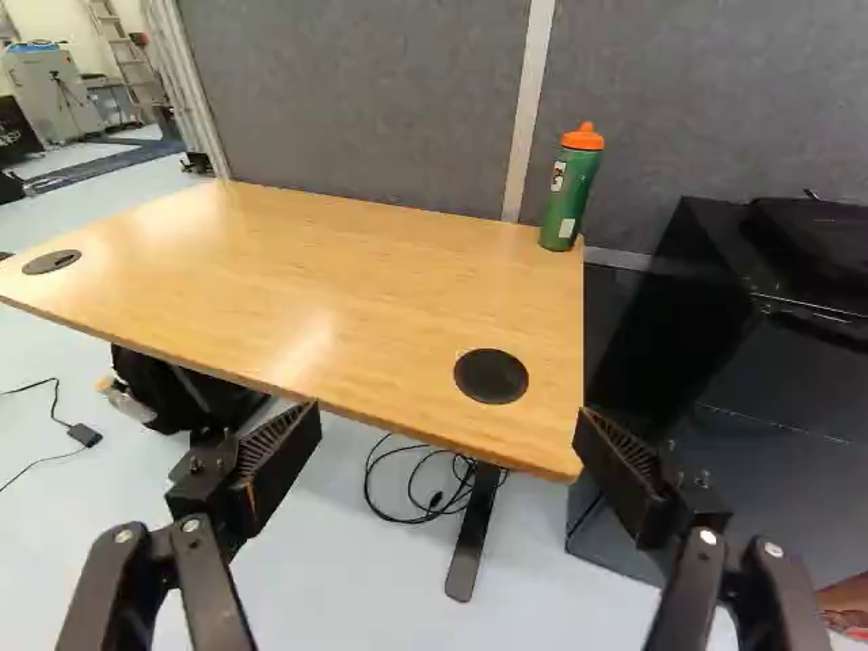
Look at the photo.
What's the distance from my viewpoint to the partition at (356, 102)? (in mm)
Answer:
About 733 millimeters.
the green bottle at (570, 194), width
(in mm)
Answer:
About 74 millimeters.
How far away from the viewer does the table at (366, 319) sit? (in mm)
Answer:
About 495 millimeters.
